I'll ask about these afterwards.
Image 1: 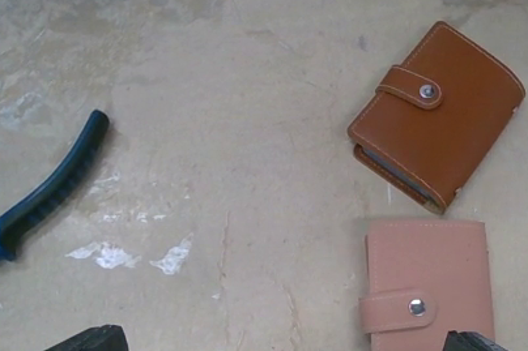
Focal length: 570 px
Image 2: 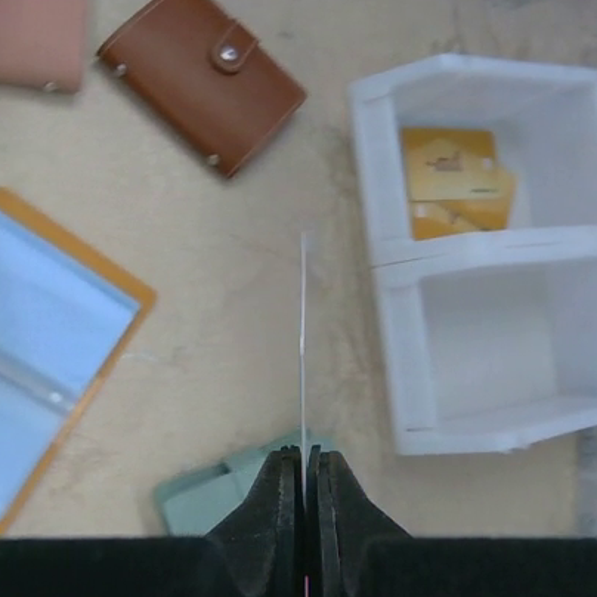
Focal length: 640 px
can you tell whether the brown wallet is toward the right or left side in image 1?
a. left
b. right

b. right

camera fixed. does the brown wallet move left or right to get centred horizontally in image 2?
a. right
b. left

a. right

